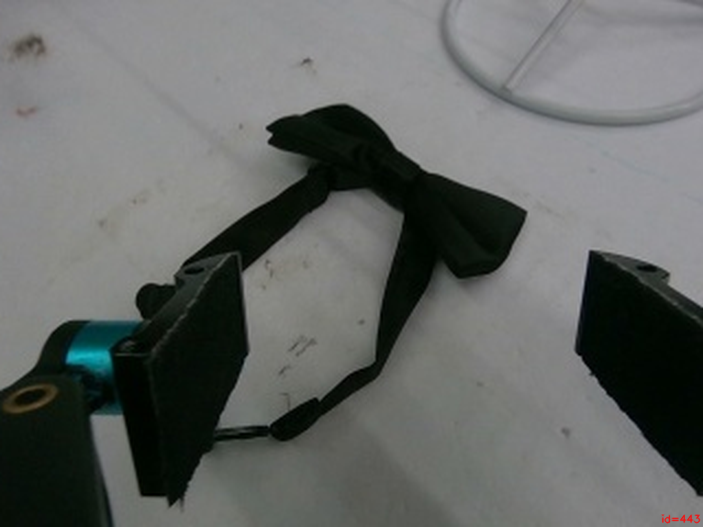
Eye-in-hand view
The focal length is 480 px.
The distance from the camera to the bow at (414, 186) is 168 millimeters.
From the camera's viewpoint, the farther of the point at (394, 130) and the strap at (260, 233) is the point at (394, 130).
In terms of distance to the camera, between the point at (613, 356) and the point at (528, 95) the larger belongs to the point at (528, 95).
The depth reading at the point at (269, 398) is 149 millimeters.
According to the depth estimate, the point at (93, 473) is 49 millimeters from the camera.
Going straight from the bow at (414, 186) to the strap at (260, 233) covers 57 millimeters.
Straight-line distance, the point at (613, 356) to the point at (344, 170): 118 millimeters.
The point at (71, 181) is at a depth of 206 millimeters.
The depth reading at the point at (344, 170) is 181 millimeters.
